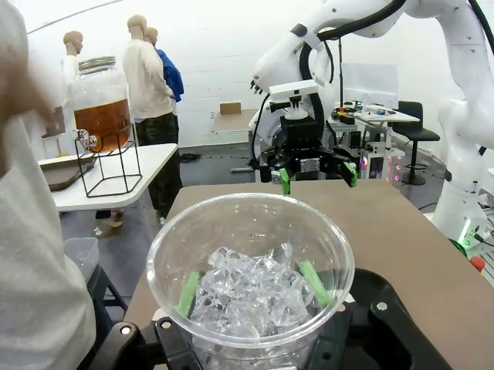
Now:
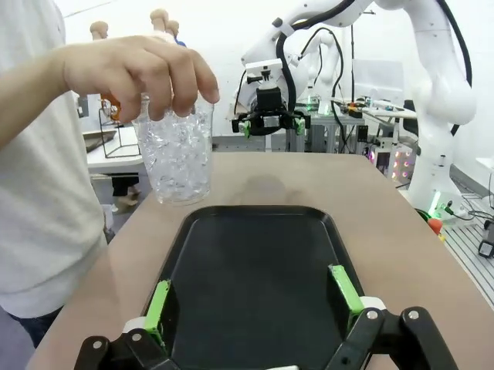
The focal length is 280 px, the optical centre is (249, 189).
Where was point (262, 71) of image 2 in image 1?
[292, 96]
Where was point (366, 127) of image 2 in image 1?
[358, 133]
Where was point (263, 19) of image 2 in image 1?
[244, 23]
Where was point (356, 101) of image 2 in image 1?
[344, 105]
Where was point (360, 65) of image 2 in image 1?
[350, 69]
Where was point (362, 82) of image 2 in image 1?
[352, 87]
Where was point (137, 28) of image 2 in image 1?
[113, 36]
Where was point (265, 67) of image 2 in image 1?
[296, 91]
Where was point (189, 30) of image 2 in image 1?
[167, 37]
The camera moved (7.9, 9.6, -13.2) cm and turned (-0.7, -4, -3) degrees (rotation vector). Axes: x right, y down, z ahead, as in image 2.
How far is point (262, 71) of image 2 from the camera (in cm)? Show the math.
Match in image 1: (292, 96)
Lens distortion: too large to triangulate
Estimated depth: about 55.1 cm
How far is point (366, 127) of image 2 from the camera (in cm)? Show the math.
Match in image 1: (358, 133)
Lens distortion: too large to triangulate
Estimated depth: about 227.9 cm
